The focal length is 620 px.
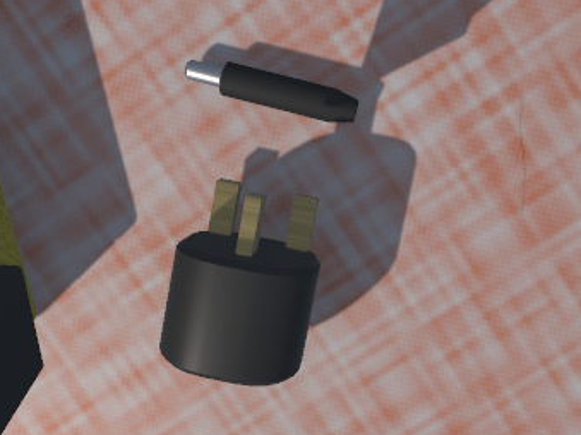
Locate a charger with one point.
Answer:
(242, 293)

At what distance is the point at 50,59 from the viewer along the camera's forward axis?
0.185 m

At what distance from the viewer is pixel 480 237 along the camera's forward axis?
0.175 metres

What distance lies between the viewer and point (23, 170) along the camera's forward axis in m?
0.191

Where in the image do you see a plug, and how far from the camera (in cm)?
(276, 91), 16.8 cm

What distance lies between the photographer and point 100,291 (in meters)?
0.193

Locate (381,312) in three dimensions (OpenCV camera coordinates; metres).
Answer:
(0.027, 0.028, 0.183)

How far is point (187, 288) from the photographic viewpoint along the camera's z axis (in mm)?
154

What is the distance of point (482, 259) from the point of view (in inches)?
6.94

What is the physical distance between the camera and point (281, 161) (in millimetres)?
180

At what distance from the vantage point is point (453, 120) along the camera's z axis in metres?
0.172
